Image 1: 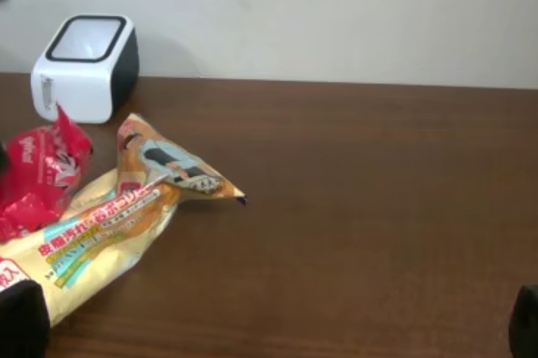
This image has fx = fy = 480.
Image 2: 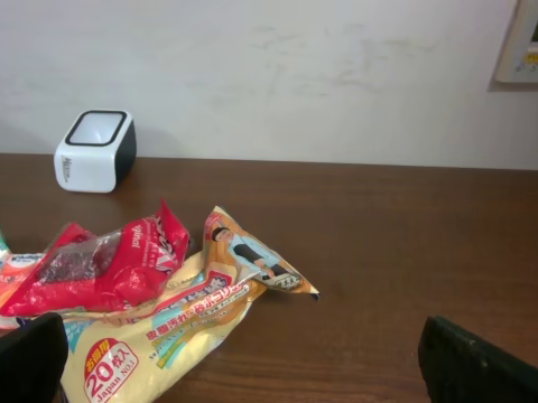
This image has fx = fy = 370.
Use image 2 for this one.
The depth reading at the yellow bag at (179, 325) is 252mm.
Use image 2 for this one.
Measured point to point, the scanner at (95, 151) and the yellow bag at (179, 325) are 328mm apart.
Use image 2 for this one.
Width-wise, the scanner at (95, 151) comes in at 117mm.
